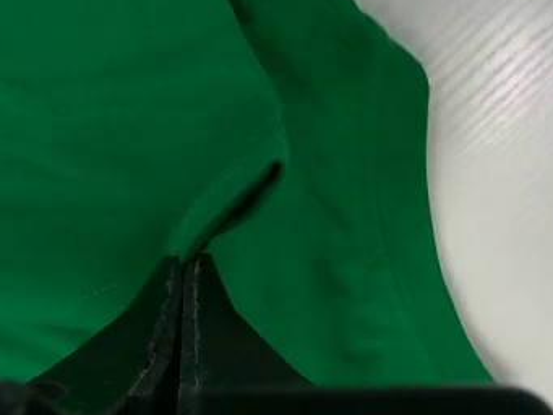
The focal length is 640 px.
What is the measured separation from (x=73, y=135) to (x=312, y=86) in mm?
92

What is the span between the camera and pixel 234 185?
243mm

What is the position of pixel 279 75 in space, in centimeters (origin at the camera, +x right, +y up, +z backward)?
(0.1, 4.9, -23.6)

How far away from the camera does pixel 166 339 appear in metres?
0.095

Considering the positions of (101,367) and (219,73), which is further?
(219,73)

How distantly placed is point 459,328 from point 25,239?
0.180 metres

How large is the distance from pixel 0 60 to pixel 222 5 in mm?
87

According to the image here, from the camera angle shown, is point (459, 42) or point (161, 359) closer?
point (161, 359)

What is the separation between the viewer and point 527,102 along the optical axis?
244 mm

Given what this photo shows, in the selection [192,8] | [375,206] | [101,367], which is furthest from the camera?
[375,206]

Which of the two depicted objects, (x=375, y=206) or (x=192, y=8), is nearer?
(x=192, y=8)

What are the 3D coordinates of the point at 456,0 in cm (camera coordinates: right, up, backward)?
(6.3, 7.4, -23.2)

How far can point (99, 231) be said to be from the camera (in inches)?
10.02

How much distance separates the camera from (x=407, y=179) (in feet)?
0.816

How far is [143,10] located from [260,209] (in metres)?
0.087

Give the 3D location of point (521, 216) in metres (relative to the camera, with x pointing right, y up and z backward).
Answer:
(0.094, -0.003, -0.258)

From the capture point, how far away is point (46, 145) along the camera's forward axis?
0.239m

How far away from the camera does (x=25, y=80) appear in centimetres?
23.2

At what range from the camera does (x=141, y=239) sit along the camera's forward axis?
0.839ft

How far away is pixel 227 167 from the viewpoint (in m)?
0.245

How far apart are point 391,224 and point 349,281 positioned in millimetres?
29

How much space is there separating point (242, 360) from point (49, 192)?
18.6 centimetres

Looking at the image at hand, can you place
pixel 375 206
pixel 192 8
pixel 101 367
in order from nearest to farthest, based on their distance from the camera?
pixel 101 367 → pixel 192 8 → pixel 375 206
